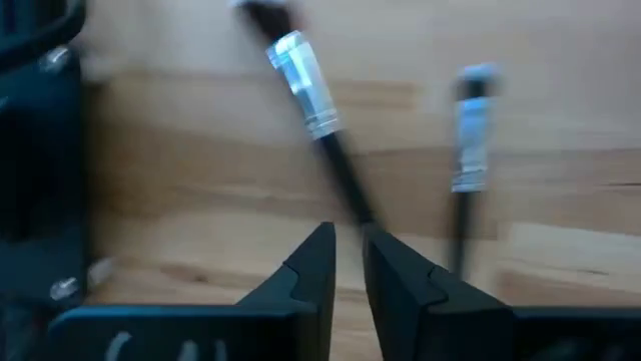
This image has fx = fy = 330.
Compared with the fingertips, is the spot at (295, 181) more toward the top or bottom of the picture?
top
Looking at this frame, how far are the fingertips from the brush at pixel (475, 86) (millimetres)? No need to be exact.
89 mm
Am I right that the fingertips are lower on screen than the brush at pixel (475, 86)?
yes
